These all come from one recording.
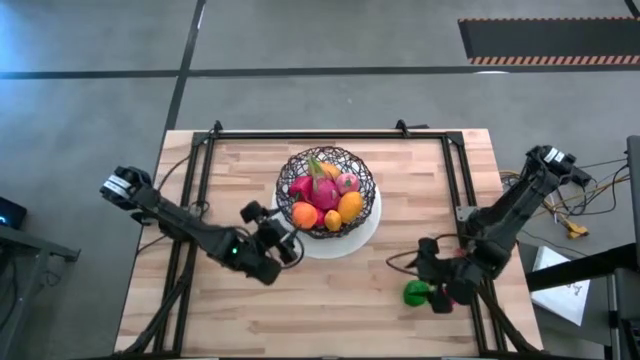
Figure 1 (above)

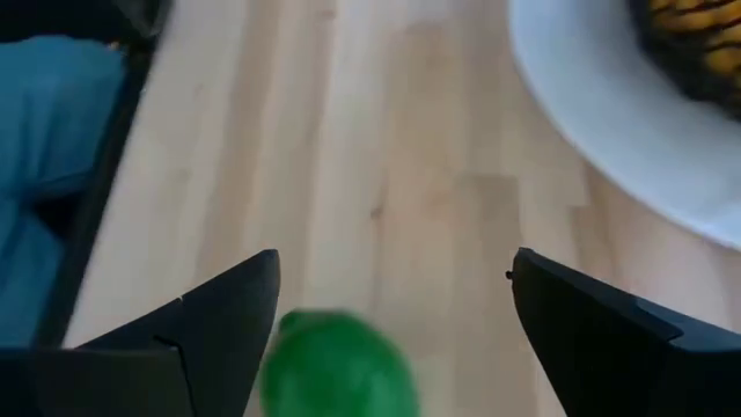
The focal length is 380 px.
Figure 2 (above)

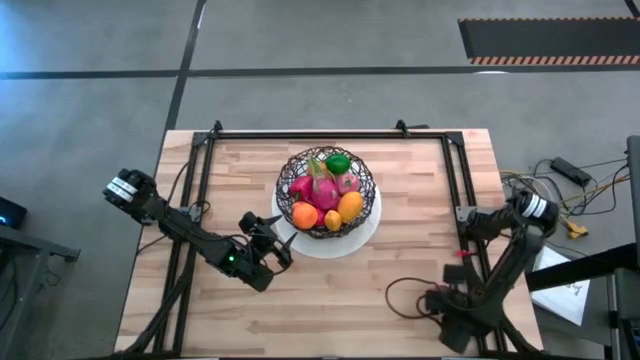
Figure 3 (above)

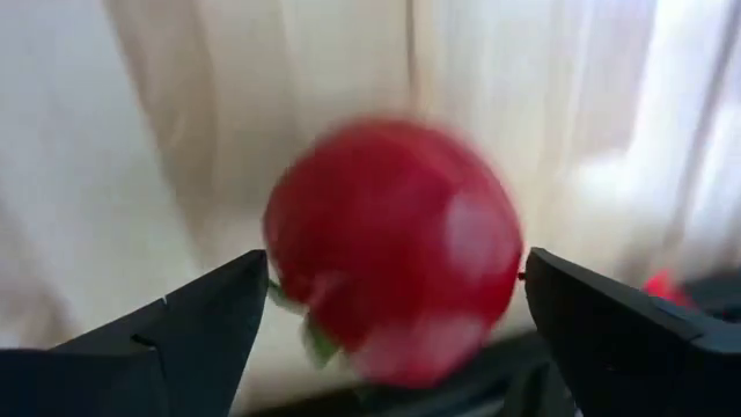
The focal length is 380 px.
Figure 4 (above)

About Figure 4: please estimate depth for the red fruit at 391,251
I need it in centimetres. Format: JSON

{"answer_cm": 8.2}

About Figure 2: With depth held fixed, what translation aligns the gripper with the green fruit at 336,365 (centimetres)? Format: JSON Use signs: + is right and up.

{"right_cm": -2.5, "up_cm": -6.0}

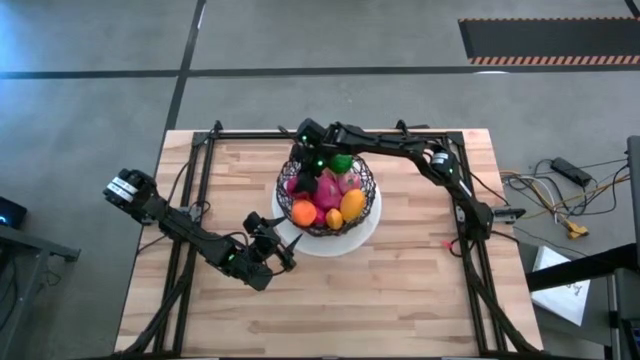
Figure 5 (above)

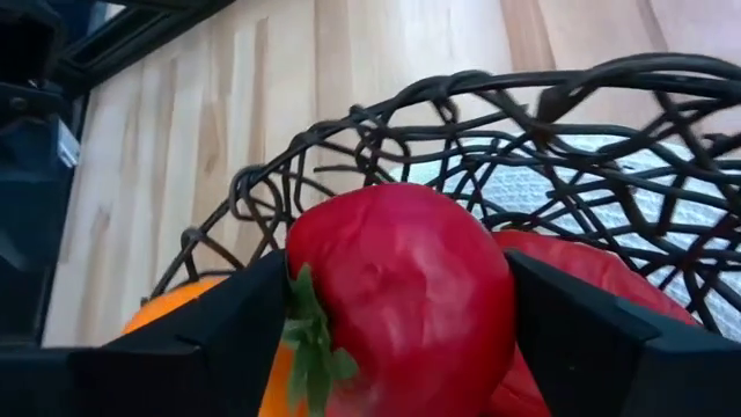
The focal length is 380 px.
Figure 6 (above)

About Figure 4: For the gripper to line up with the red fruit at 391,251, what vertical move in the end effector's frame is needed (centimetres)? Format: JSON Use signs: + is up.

{"up_cm": 1.9}

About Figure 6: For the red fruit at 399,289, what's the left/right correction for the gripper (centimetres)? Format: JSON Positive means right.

{"right_cm": -0.4}

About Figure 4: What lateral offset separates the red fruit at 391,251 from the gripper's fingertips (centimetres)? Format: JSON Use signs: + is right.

{"right_cm": -0.6}

